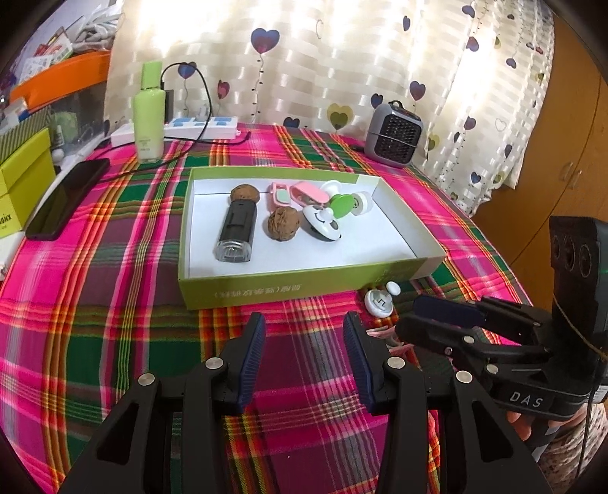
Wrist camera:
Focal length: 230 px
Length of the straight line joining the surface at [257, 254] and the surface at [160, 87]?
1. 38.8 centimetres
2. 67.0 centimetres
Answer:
1
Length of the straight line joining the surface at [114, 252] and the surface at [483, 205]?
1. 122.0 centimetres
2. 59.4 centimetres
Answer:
1
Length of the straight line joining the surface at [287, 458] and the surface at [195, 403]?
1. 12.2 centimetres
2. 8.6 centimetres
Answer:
2
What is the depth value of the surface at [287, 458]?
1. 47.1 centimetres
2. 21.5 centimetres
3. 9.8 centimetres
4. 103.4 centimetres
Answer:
3
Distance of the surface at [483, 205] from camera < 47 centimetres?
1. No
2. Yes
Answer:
1
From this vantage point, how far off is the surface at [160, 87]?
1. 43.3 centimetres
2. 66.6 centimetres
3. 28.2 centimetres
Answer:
3
